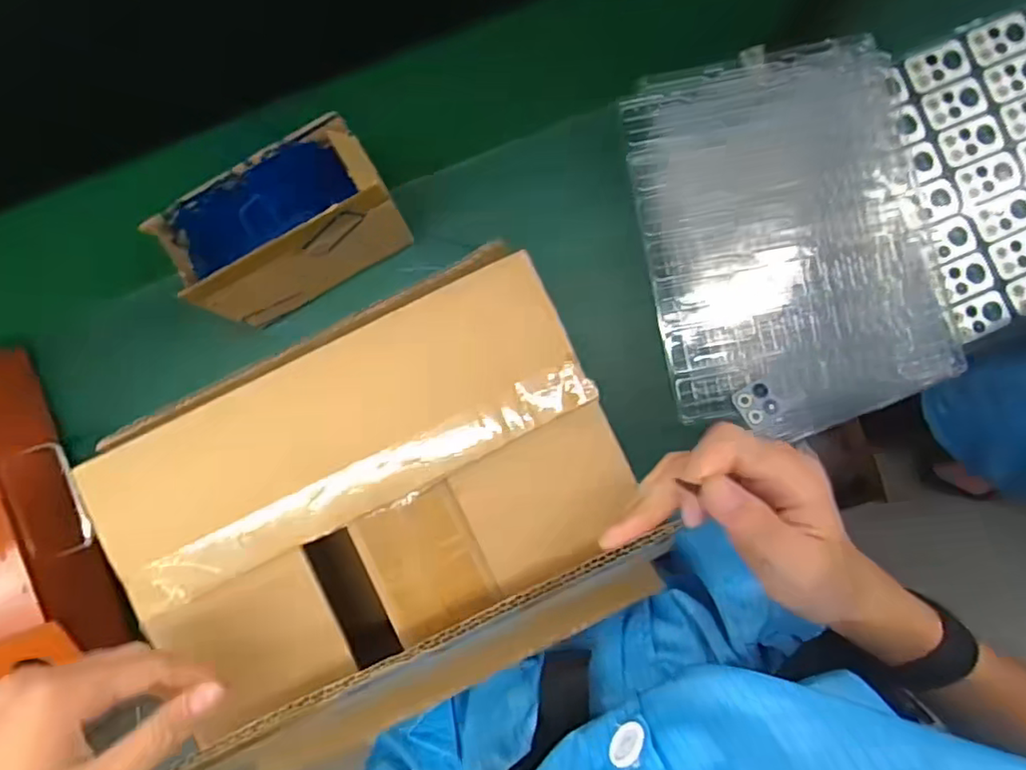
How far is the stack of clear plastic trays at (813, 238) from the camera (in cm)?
60.7
